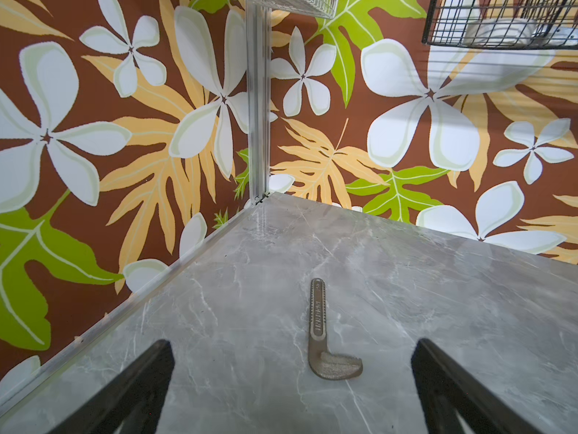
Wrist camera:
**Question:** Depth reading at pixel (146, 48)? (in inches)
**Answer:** 12 inches

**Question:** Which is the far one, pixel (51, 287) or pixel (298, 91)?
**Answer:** Pixel (298, 91)

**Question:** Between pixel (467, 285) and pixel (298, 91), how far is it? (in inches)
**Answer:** 17 inches

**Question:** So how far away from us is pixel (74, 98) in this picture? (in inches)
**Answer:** 9 inches

